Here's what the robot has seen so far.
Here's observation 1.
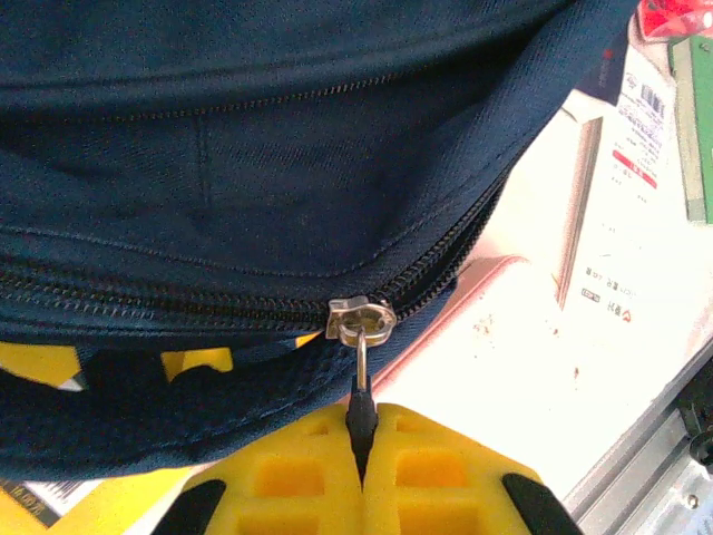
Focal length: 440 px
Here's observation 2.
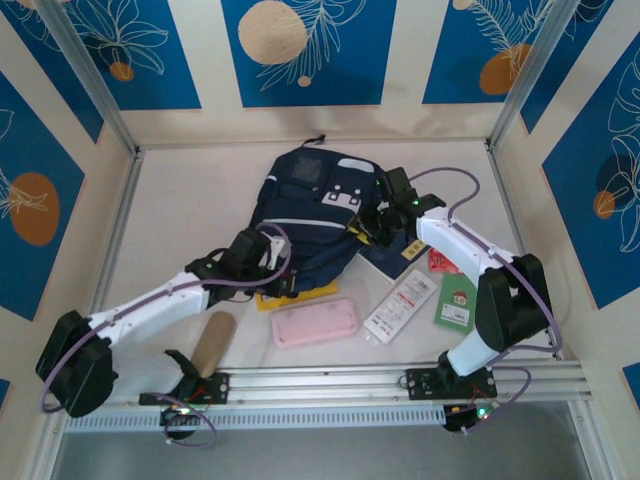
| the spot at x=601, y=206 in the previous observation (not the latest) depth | 283mm |
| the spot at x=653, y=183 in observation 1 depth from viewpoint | 314mm |
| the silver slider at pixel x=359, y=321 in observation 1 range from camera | 96mm |
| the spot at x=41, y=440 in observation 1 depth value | 118mm |
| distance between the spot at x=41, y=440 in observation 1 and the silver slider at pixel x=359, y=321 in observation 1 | 96mm |
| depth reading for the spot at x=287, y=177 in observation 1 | 148mm |
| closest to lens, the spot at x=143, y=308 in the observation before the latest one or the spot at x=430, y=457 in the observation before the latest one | the spot at x=430, y=457 in the observation before the latest one |
